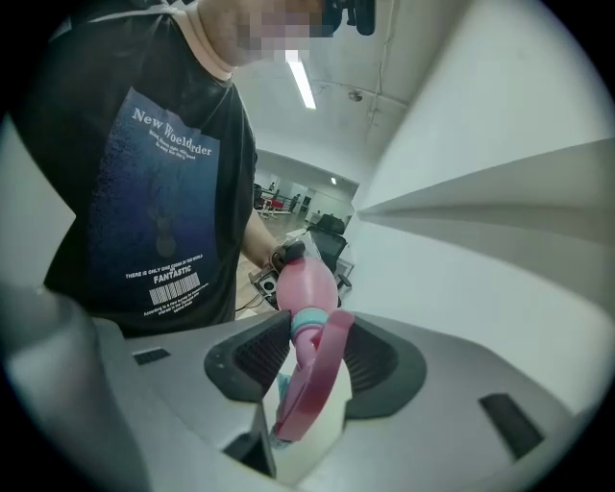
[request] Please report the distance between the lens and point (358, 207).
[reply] That's 123.0 inches.
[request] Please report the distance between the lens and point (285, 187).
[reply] That's 210.3 inches.
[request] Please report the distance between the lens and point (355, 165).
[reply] That's 120.1 inches.
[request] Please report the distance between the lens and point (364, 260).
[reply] That's 58.3 inches.
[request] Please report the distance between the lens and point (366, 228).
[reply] That's 83.1 inches.
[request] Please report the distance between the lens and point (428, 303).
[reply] That's 16.8 inches.
